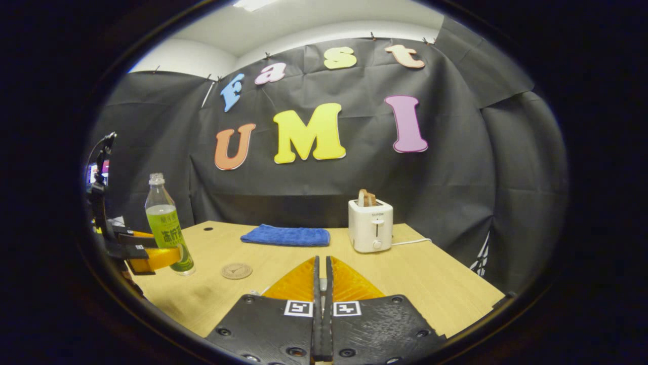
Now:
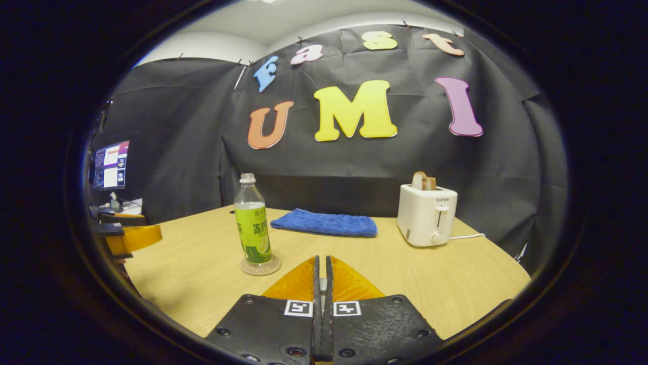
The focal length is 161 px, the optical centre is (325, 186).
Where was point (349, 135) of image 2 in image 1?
[304, 157]
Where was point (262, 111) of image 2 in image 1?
[227, 133]
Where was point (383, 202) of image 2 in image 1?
[337, 215]
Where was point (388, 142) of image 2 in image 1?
[337, 163]
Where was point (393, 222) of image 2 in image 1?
[345, 231]
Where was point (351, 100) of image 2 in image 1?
[306, 124]
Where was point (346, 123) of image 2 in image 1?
[301, 147]
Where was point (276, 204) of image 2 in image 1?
[243, 220]
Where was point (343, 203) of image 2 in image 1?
[302, 217]
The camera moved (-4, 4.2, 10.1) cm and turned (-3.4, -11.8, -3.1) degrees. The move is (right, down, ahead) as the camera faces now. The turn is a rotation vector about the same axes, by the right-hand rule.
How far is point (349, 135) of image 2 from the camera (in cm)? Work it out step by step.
Same point in image 1: (304, 157)
Lens distortion: too large to triangulate
Depth by eye ≈ 64.3 cm
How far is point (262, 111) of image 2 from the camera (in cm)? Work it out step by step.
Same point in image 1: (227, 133)
Lens distortion: too large to triangulate
Depth by eye ≈ 83.0 cm
